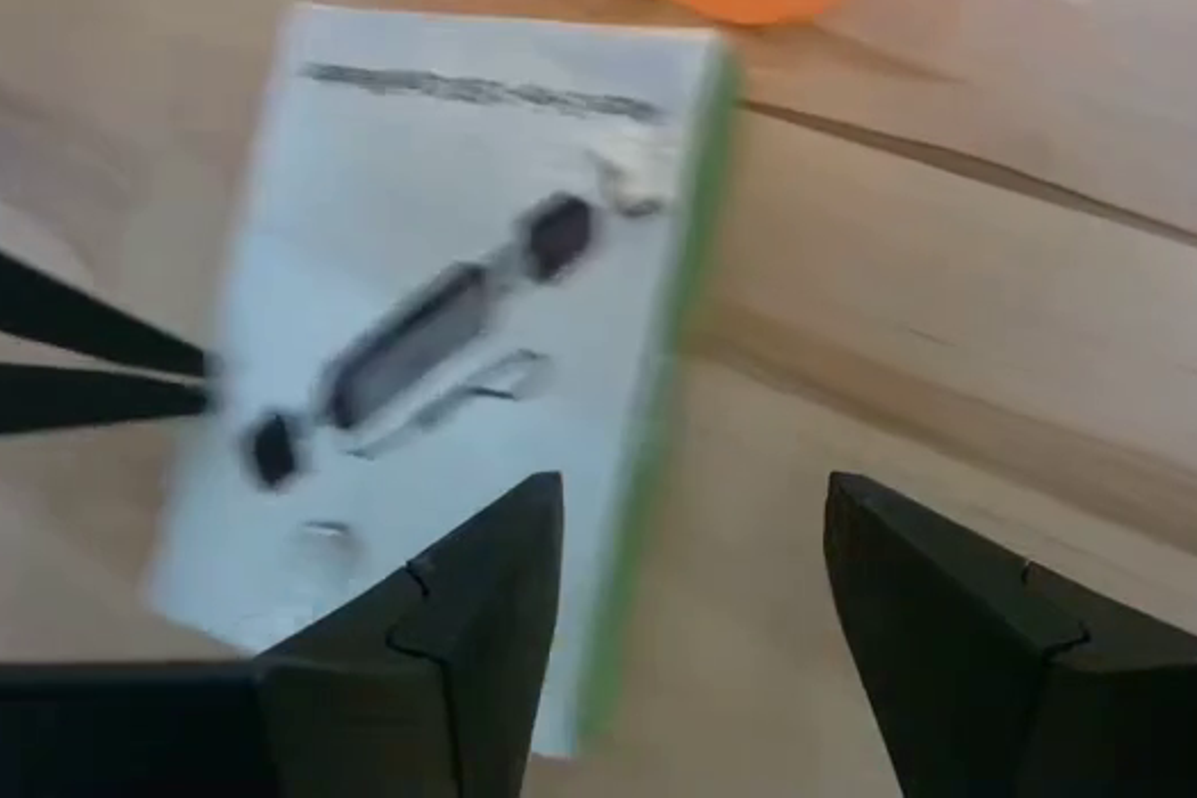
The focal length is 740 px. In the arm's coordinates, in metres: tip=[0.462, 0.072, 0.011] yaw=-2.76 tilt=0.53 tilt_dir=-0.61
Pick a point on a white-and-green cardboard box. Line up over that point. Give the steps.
White-and-green cardboard box: pixel (450, 124)
Spot straight below the gripper: (729, 507)
Gap right in the image ≈ -0.046 m
Gap up in the image ≈ 0.065 m
Image right, in the arm's axes = (cos(yaw), sin(yaw)) = (cos(-2.76), sin(-2.76)) = (-0.928, -0.372)
Image up, in the arm's axes = (-sin(yaw), cos(yaw)) = (0.372, -0.928)
Move = gap right × image right + gap up × image up = -0.046 × (-0.928, -0.372) + 0.065 × (0.372, -0.928) = (0.067, -0.043) m
New position = tip + move = (0.462, 0.072) + (0.067, -0.043) = (0.529, 0.029) m
Distance to move = √(0.067² + (-0.043)²) = 0.080 m
Lined up before the move (within 0.02 m)? 0.080 ≥ 0.02, so no
